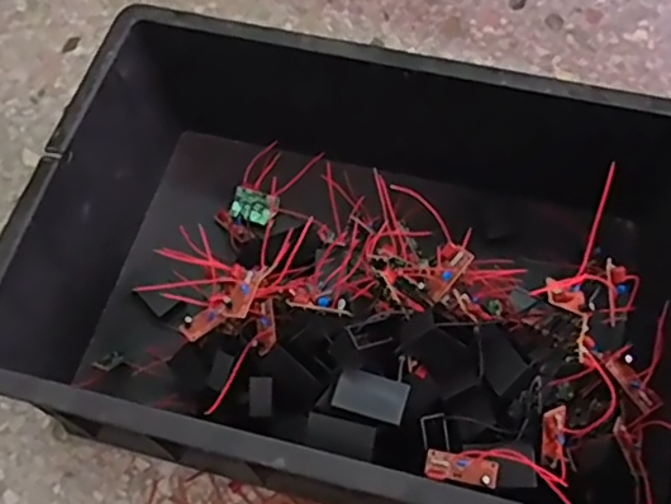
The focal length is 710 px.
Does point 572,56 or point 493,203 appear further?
point 572,56

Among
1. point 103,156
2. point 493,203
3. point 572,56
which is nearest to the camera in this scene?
point 103,156

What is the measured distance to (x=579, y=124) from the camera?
60.9 centimetres

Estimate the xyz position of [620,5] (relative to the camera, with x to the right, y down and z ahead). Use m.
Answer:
(0.344, -0.296, 0.862)

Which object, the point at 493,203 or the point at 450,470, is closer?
the point at 450,470

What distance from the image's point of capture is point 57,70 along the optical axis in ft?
2.85

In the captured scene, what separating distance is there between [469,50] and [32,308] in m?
0.56

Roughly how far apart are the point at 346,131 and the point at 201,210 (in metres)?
0.17

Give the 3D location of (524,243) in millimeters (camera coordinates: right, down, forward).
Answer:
(183, -8, 684)

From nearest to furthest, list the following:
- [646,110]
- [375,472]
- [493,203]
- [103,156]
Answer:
1. [375,472]
2. [646,110]
3. [103,156]
4. [493,203]

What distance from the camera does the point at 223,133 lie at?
0.77 m

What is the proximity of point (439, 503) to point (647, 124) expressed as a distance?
35.3cm

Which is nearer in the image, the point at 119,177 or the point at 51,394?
the point at 51,394

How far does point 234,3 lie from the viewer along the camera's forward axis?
904mm

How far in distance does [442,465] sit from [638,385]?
153mm

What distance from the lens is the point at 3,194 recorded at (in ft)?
2.61

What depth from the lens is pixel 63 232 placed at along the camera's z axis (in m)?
0.60

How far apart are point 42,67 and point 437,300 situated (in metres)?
0.62

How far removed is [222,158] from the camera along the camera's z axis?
2.532 ft

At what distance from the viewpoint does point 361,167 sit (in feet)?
2.44

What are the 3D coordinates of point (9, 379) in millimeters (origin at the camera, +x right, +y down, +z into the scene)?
(-225, 88, 497)

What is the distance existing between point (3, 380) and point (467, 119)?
0.43 meters

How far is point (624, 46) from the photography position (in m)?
0.82
